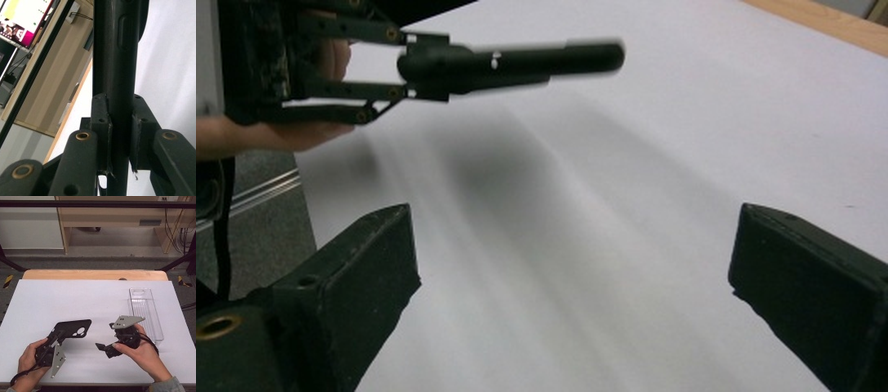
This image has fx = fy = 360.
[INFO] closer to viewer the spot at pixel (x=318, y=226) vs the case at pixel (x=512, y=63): The case at pixel (x=512, y=63).
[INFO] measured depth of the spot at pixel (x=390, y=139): 32.3 cm.
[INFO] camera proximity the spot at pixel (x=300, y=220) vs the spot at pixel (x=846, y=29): The spot at pixel (x=846, y=29).
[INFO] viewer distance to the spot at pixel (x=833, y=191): 24.5 cm.
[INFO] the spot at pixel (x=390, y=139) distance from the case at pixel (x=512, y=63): 24.6 cm.
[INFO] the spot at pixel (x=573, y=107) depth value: 32.7 cm.
